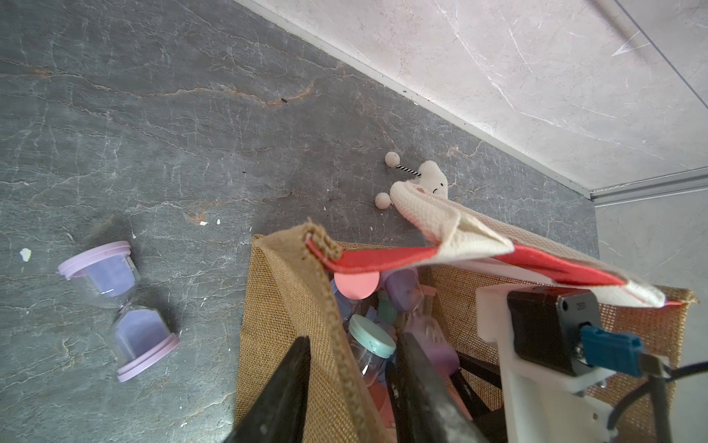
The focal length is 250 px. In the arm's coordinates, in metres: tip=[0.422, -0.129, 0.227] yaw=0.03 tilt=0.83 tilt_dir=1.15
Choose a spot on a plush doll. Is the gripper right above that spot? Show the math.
Plush doll: at (431, 179)
Spot straight below the gripper: (274, 306)
Offset right in the image ≈ 0.201 m
Offset up in the image ≈ 0.157 m
Image right, in the arm's axes = (cos(yaw), sin(yaw)) = (cos(0.03), sin(0.03)) = (1.000, 0.030)
Image up, in the arm's axes = (-sin(yaw), cos(yaw)) = (-0.030, 1.000)
Move = offset right × image right + offset up × image up = 0.201 × (1.000, 0.030) + 0.157 × (-0.030, 1.000) = (0.196, 0.163) m
Goal = tip + move = (0.422, -0.129) + (0.196, 0.163) = (0.618, 0.034) m
Length of the move = √(0.196² + 0.163²) = 0.255 m
Lined up (within 0.02 m)? 0.255 ≥ 0.02, so no
